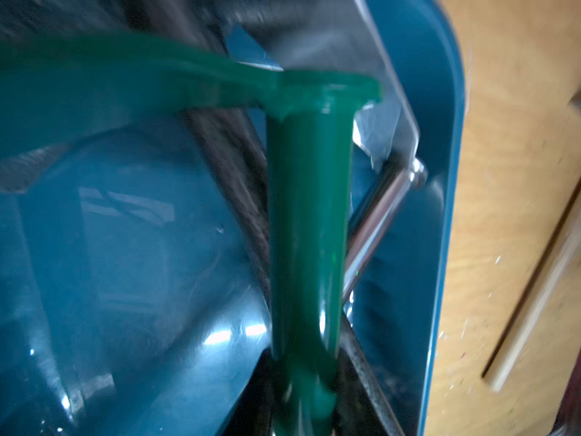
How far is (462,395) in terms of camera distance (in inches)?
13.69

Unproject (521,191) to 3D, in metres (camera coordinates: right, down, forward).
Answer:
(0.285, -0.031, 0.292)

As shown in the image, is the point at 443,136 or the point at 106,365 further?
the point at 106,365

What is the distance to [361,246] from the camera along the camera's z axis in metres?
0.135

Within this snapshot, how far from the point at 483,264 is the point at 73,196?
39.4cm

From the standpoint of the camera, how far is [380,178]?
145 millimetres

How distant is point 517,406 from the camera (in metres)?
0.443

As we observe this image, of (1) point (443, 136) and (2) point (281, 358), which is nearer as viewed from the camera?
(2) point (281, 358)

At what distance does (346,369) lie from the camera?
0.258 ft

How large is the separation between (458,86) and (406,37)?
3.5 cm

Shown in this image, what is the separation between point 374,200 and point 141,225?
13.5 centimetres

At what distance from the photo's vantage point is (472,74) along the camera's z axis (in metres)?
0.220

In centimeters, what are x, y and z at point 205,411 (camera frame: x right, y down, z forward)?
(-6.5, 13.9, 18.8)

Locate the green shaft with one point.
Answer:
(307, 227)

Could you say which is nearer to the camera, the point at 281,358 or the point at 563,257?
the point at 281,358

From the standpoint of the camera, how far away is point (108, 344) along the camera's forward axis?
0.495 ft

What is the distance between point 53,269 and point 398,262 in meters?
0.206

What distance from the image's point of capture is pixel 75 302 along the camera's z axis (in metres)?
0.139
